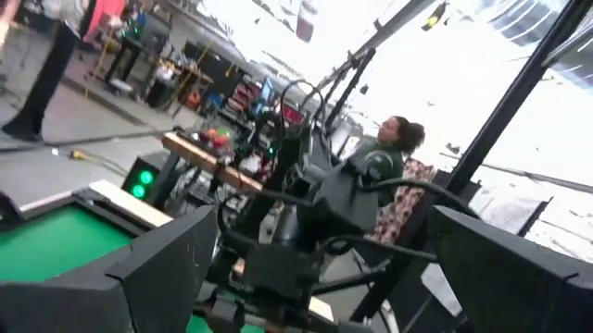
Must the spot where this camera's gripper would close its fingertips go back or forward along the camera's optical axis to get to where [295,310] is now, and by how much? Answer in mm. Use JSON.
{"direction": "forward", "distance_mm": 164}

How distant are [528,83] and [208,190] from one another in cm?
267.3

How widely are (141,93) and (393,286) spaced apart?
5.690 m

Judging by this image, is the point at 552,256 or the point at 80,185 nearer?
the point at 552,256

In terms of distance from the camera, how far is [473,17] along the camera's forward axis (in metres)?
2.333

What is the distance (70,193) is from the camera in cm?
67.9

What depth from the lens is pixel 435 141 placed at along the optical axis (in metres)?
4.765

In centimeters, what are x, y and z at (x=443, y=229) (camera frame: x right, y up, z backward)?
(4.7, -2.0, -9.6)

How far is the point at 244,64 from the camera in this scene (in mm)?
5130

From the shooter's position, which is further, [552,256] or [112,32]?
[112,32]

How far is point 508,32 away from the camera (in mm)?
2275

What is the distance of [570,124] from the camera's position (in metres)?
3.182

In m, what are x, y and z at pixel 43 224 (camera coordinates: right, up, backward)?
(-0.494, -0.107, -0.573)

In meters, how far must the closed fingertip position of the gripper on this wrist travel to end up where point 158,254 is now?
0.058

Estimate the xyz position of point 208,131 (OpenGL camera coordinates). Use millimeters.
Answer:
(-645, 267, -2139)

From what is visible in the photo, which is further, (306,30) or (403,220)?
(306,30)

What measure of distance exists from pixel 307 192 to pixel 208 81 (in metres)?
5.406

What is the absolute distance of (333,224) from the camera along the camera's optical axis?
282 mm

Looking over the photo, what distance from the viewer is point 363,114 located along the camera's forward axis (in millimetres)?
4795

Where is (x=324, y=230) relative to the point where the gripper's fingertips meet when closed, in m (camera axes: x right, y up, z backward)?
(0.015, -0.041, -0.183)

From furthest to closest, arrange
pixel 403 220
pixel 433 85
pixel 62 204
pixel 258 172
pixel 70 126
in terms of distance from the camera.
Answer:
pixel 433 85
pixel 403 220
pixel 70 126
pixel 258 172
pixel 62 204

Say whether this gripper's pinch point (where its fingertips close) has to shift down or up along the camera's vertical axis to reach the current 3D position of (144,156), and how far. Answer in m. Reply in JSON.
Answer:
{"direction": "up", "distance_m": 0.109}

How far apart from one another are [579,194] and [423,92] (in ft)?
7.474

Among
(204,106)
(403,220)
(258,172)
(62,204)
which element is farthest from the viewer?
(204,106)

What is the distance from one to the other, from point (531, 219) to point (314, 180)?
2726 millimetres

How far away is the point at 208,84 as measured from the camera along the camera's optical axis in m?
5.296

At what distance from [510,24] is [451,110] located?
2.516 metres
